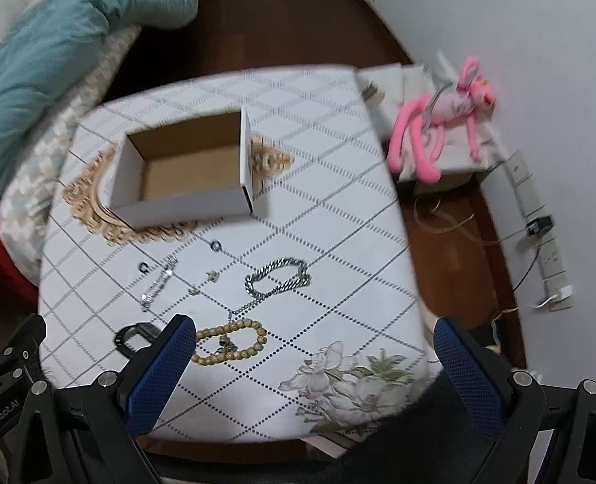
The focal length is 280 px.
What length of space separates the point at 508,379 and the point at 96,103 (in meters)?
0.818

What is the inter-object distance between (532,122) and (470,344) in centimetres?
74.8

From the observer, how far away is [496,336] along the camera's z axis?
0.654m

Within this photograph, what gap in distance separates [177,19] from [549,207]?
4.797 ft

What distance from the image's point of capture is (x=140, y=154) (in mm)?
371

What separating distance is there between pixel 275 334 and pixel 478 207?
32.41 inches

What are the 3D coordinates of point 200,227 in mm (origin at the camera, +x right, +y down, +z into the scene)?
(-127, -18, 357)

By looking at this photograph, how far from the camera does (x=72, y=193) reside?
378 millimetres

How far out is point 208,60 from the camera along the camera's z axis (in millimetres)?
1132

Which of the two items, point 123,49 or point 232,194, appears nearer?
point 232,194

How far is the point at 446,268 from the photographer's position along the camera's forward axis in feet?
2.595

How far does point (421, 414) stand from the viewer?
0.255 m

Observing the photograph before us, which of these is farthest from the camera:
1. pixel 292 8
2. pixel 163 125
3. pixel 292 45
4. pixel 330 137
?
pixel 292 8

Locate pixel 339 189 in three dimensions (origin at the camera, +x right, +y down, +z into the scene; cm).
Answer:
(5.5, -7.0, 37.4)

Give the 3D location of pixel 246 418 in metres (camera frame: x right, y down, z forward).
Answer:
(-0.062, 0.203, 0.280)

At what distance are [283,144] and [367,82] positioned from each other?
0.927 feet

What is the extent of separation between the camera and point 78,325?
1.011ft

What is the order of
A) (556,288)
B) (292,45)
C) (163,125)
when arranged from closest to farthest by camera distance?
1. (163,125)
2. (556,288)
3. (292,45)

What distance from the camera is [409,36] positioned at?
3.126 ft

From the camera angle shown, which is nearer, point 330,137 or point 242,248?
point 242,248

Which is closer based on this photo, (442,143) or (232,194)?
(232,194)

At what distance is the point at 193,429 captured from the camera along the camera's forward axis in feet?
0.893

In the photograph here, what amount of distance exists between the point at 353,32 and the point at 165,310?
157.6 centimetres
